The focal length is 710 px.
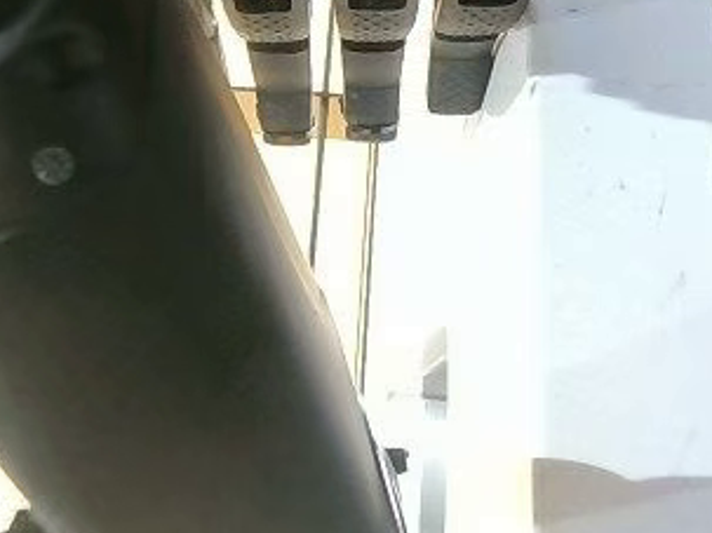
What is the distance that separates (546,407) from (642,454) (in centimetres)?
1.7

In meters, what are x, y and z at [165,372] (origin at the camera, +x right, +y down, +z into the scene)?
(-0.017, 0.010, 0.064)

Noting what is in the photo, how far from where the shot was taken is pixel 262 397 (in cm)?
7.1

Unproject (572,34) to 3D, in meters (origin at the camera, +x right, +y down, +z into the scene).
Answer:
(0.041, -0.044, 0.135)

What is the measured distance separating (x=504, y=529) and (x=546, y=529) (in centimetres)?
1.4

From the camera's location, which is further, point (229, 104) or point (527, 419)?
point (527, 419)

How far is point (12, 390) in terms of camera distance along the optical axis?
6.0 cm

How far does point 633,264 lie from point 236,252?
8.6 cm

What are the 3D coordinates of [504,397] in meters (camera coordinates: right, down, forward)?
(0.028, 0.025, 0.136)

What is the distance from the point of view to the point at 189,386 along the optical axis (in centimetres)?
6.6

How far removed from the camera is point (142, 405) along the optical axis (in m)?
0.065

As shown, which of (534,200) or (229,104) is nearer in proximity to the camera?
(229,104)

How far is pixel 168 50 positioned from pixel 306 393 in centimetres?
3.8

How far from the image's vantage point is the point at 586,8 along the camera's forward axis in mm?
137

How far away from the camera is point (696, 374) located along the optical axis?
0.124 m

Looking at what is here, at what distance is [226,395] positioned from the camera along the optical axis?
0.068 meters

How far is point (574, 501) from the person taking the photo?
121 mm

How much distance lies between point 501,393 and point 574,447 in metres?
0.018

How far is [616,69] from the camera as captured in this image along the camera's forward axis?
0.134m

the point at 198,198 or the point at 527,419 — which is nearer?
the point at 198,198

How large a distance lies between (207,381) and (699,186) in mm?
102
